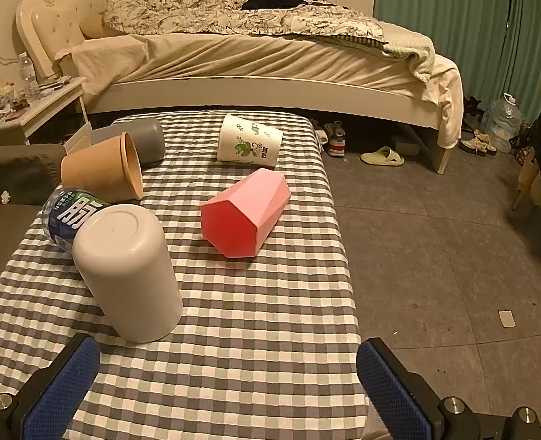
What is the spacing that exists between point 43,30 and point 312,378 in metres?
1.71

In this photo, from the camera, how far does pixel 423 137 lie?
162.0 centimetres

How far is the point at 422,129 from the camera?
1.62 meters

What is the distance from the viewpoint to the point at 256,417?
0.19 meters

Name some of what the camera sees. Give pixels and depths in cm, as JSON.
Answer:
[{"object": "white cup", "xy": [128, 273], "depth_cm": 17.8}, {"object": "checked table", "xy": [255, 363], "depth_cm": 22.8}]

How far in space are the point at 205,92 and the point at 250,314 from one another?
47.71 inches

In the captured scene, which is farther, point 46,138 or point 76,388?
point 46,138

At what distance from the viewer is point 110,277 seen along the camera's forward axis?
17.4 cm

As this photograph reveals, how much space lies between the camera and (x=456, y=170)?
1586 millimetres

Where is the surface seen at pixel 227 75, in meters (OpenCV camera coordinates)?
(-0.169, -0.626, 1.224)

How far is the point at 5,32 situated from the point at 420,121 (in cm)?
200.5

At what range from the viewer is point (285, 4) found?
4.998 feet

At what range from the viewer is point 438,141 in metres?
1.37

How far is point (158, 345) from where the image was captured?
0.23 metres

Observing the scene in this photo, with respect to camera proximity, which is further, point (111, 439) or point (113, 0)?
point (113, 0)

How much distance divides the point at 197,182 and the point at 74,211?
0.18 meters

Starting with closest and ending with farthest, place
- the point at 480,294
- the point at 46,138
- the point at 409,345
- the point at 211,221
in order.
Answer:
the point at 211,221
the point at 409,345
the point at 480,294
the point at 46,138

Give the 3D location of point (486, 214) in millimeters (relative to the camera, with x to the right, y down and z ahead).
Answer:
(1111, -55, 1296)
